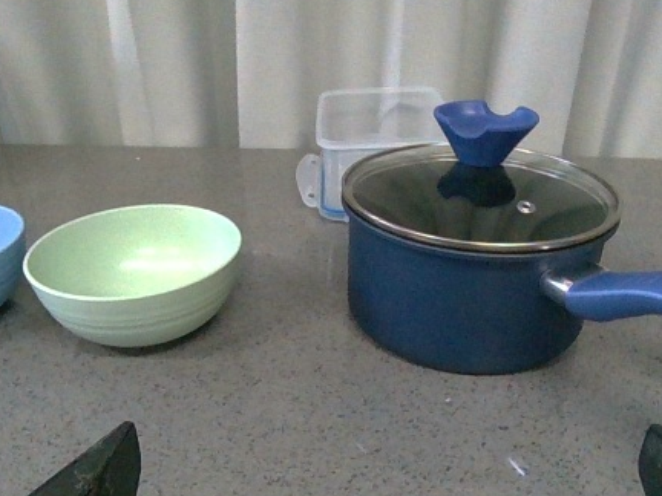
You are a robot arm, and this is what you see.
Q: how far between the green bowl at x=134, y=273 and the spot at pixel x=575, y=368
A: About 30.1 cm apart.
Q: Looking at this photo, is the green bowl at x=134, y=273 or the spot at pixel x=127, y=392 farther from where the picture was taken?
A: Farther: the green bowl at x=134, y=273
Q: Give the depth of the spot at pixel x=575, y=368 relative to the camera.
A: Maybe 36.0 cm.
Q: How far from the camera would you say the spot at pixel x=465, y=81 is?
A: Approximately 71.8 cm.
